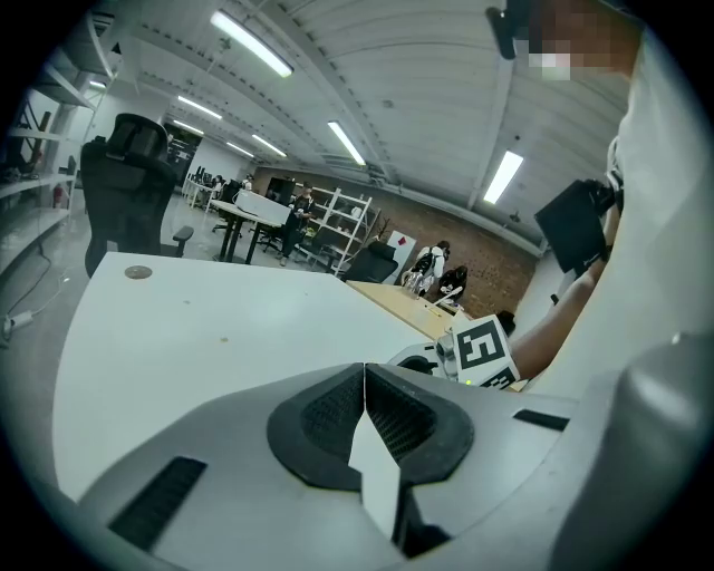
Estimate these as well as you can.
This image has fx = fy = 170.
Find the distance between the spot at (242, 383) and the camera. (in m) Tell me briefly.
Depth: 0.16 metres.
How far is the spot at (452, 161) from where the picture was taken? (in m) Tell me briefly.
Its depth is about 2.24 metres.
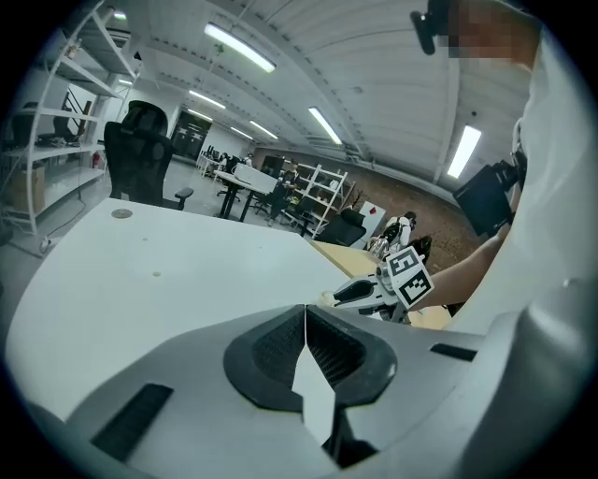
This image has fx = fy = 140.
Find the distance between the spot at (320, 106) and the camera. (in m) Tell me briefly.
Depth: 2.40 metres.
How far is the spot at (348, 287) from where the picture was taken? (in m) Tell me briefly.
Its depth is about 0.30 metres.
